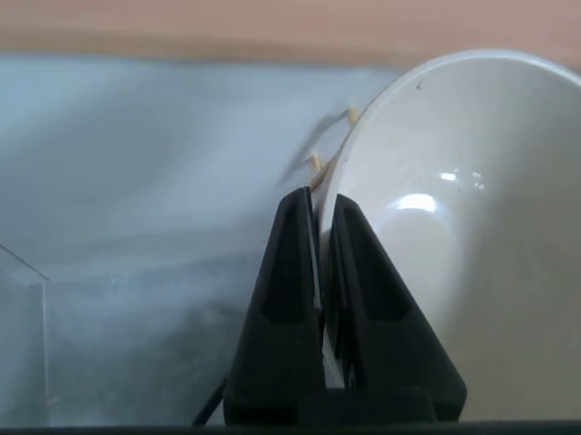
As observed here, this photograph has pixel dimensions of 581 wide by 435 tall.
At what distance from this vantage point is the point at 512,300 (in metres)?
0.175

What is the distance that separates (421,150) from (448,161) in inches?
0.62

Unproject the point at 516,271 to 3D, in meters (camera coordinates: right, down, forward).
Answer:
(0.102, 0.024, 0.176)

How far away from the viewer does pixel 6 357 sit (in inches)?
22.08

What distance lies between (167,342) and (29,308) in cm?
26.8

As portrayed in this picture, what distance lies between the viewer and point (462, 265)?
18.1 cm

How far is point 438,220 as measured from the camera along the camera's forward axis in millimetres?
178

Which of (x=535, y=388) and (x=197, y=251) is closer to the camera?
(x=535, y=388)

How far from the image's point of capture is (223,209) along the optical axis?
0.507 meters

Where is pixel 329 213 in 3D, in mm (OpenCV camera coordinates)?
(11, -1, 107)

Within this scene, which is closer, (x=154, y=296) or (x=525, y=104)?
(x=525, y=104)

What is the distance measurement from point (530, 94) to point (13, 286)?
0.728 m

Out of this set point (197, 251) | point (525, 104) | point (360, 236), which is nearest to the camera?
point (360, 236)

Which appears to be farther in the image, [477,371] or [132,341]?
[132,341]

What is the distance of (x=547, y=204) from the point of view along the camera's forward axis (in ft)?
0.549

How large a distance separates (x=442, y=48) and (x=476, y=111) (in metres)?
0.104

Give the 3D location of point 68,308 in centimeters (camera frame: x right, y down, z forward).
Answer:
(-44.2, 18.2, 77.8)

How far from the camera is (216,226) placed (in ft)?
1.889

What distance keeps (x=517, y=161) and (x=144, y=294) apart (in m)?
0.806

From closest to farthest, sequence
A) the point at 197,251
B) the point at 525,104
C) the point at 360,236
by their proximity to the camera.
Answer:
the point at 360,236
the point at 525,104
the point at 197,251

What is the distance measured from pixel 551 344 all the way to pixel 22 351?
2.392 ft

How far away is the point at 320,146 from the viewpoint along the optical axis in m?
0.389

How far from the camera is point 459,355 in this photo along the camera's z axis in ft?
0.568
